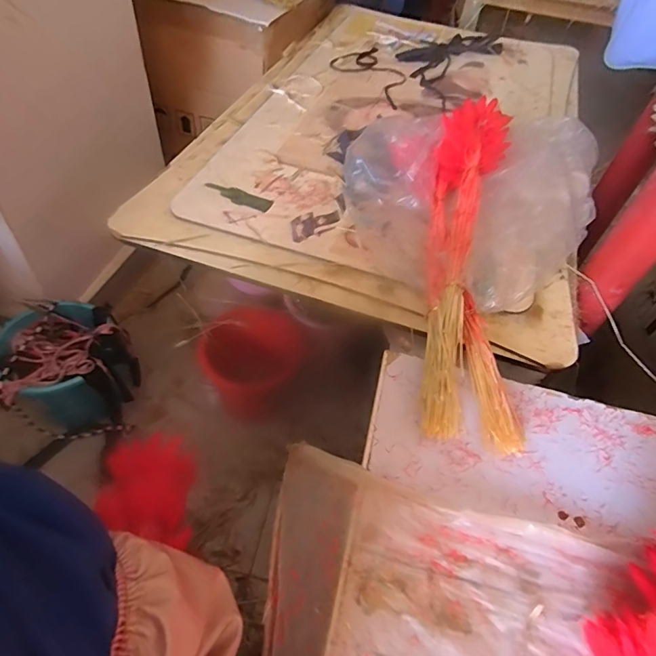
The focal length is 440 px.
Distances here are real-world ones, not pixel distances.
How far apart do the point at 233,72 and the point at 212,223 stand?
0.588 m

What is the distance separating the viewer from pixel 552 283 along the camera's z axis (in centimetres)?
67.2

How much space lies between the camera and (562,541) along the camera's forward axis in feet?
1.328

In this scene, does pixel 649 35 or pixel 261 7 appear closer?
pixel 649 35

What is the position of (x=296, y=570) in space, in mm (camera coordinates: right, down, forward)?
(-27, 206, 377)

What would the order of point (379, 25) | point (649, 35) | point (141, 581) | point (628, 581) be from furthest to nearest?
point (379, 25) → point (649, 35) → point (628, 581) → point (141, 581)

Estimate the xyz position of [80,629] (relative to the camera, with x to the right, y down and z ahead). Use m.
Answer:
(-0.115, 0.141, 0.206)

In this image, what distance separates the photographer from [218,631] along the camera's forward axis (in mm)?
287

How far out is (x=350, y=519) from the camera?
1.333ft

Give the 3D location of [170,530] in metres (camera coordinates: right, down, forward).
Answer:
(-0.150, 0.193, 0.422)

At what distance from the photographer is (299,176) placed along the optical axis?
0.792 metres

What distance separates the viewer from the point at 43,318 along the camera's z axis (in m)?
0.881

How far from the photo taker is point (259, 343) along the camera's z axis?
3.058 feet

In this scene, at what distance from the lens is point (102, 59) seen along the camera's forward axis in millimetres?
857

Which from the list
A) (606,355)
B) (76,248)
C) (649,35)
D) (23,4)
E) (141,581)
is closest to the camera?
(141,581)

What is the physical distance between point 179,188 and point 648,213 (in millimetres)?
701

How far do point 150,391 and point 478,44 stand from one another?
120.7 centimetres

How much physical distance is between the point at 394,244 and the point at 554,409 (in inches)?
13.24

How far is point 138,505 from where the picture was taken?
0.423 m

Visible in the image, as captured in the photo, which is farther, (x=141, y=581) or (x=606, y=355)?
(x=606, y=355)

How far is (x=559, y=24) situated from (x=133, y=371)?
162.9 cm

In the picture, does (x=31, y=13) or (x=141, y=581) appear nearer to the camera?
(x=141, y=581)

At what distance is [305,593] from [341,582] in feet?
0.105
